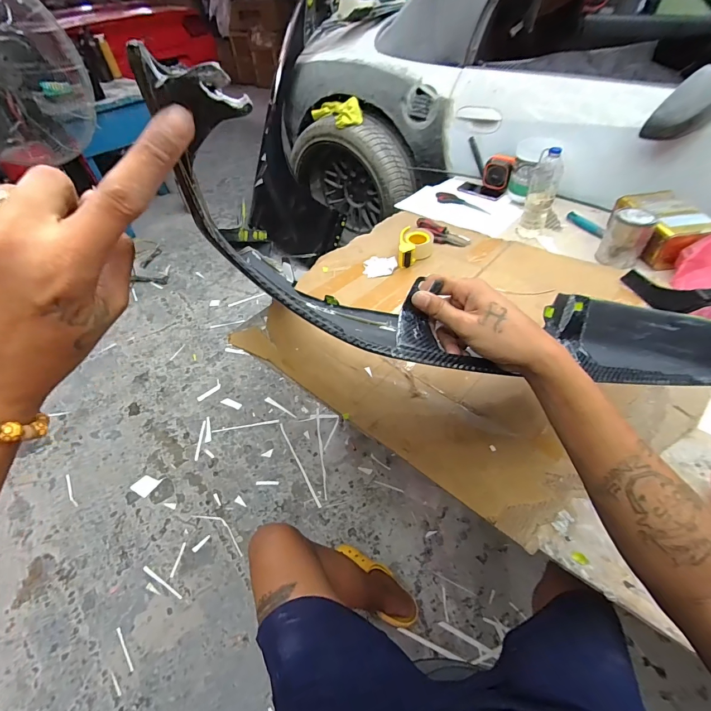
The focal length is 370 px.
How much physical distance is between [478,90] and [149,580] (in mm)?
2016

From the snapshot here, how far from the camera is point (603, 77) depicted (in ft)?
3.87

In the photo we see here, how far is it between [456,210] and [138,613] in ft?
5.20

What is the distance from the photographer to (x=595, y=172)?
127.2 cm

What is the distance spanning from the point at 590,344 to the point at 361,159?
1.35 metres

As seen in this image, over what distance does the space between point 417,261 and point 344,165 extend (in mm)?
1019

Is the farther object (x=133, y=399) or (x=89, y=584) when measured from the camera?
(x=133, y=399)

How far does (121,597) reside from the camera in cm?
102.6

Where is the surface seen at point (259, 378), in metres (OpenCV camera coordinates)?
(-0.397, 0.096, 1.527)

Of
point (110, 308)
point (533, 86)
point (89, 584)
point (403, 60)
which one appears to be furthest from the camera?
point (403, 60)

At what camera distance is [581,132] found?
1.28 m

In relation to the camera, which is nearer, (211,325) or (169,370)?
(169,370)

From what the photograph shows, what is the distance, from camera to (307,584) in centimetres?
61.1

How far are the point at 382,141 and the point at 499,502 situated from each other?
1.52 metres

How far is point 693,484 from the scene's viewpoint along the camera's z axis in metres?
0.65

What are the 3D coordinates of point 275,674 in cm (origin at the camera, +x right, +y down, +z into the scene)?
(-11.4, 45.8, 53.2)

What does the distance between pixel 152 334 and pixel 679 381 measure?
1885mm

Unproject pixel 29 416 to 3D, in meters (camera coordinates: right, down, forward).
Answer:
(-0.181, 0.034, 0.206)

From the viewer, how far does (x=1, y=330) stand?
6.68 inches

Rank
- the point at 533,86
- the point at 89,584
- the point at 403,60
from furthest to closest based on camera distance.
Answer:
1. the point at 403,60
2. the point at 533,86
3. the point at 89,584

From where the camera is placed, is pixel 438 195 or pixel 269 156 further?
pixel 269 156

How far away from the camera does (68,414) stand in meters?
1.46

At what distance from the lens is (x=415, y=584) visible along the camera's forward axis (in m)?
1.01
